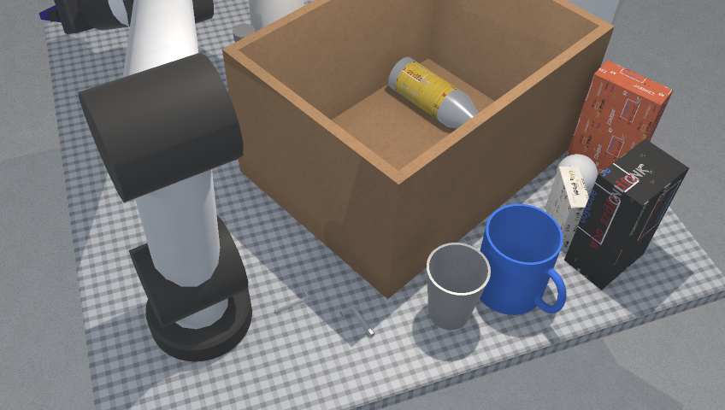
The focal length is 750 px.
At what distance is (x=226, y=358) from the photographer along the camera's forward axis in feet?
2.924

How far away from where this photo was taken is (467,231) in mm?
1017

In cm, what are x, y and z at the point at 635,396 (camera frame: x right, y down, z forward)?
(66.0, 46.4, 181.2)

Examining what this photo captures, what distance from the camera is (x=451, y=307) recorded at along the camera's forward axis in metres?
0.871

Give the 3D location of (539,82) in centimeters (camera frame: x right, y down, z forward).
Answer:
(21.0, -14.6, 89.3)

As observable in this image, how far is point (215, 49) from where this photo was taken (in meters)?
1.258

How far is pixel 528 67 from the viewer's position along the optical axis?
43.18 inches

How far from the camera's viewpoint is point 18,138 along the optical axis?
2.310 metres

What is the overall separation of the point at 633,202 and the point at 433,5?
0.490m

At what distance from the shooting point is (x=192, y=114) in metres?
0.582

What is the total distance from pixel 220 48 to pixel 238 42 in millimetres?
353

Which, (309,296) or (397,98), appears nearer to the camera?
(309,296)

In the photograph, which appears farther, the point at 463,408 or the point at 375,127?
the point at 463,408

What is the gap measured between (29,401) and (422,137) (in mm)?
1217

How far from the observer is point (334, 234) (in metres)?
0.963

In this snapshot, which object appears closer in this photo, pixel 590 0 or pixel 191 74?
pixel 191 74

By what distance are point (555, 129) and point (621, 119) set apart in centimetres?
8.8

